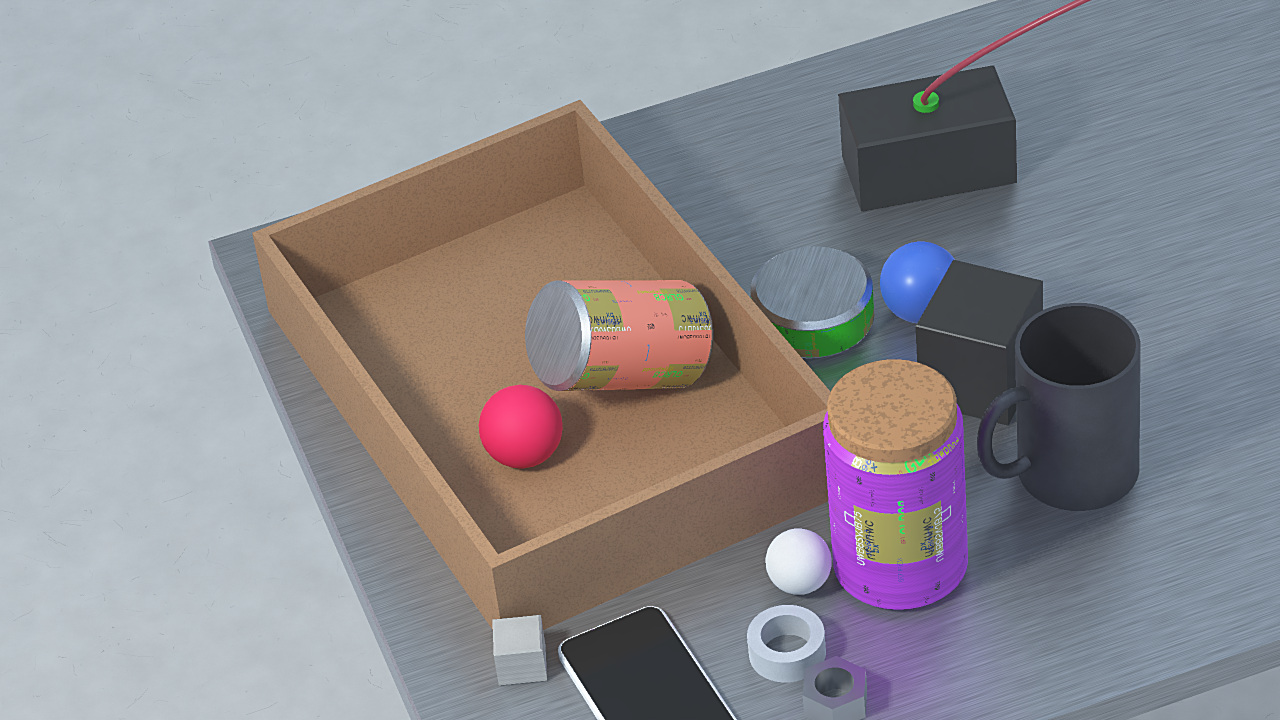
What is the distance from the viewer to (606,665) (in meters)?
2.38

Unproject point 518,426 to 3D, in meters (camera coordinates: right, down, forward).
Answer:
(-0.081, 0.044, 2.482)

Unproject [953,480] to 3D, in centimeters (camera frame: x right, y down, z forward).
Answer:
(19.7, 7.6, 233.9)

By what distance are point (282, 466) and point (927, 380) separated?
1.20 metres

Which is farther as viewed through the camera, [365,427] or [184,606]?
[184,606]

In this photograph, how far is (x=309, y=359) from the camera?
2.60 metres

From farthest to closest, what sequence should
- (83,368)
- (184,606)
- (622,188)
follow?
1. (83,368)
2. (184,606)
3. (622,188)

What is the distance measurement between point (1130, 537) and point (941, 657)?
0.524 ft

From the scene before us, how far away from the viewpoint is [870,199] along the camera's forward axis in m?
2.67

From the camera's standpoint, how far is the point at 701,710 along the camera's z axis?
2.35 m

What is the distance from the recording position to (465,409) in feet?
8.42

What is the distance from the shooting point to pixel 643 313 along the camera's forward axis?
249.5cm

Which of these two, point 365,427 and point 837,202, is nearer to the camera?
point 365,427

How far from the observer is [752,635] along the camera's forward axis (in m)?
2.37

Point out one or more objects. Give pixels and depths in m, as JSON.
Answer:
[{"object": "can", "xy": [816, 299], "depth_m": 2.570}]

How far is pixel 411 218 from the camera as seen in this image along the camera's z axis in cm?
266.3

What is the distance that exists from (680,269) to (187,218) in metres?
1.19

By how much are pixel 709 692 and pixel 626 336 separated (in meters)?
0.27
